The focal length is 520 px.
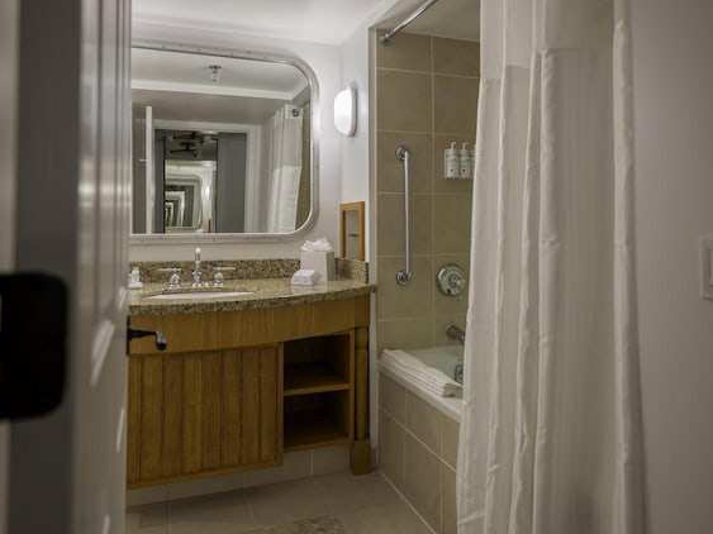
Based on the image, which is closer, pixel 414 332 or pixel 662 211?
pixel 662 211

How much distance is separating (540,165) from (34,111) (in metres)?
1.16

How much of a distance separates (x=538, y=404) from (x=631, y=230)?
0.46m

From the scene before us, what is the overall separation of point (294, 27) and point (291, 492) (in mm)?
2368

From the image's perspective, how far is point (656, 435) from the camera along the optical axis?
1.07m

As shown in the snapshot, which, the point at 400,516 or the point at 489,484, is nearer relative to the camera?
the point at 489,484

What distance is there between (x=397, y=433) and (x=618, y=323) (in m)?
1.49

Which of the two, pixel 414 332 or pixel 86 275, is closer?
pixel 86 275

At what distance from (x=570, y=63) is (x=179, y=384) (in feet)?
5.93

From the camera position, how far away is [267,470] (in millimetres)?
2485

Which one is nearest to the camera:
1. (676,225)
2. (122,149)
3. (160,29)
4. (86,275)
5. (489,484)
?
(86,275)

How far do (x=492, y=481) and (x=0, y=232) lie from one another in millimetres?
1415

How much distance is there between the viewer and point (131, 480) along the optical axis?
2.07 metres

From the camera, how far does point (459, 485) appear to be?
1606 millimetres

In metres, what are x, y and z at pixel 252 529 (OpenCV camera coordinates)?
(-0.42, 1.07, 2.09)

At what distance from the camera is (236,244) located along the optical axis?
2.86 meters

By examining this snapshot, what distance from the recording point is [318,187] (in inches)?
117

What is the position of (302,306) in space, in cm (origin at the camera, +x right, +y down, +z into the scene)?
(-24, 18, 229)

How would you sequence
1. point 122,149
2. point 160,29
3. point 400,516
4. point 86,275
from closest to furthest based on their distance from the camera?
1. point 86,275
2. point 122,149
3. point 400,516
4. point 160,29

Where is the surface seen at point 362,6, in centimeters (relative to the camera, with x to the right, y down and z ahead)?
(3, -127, 251)

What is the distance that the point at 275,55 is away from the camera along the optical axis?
9.48ft

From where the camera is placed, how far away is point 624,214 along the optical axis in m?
1.11

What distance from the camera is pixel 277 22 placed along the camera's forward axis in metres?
2.70
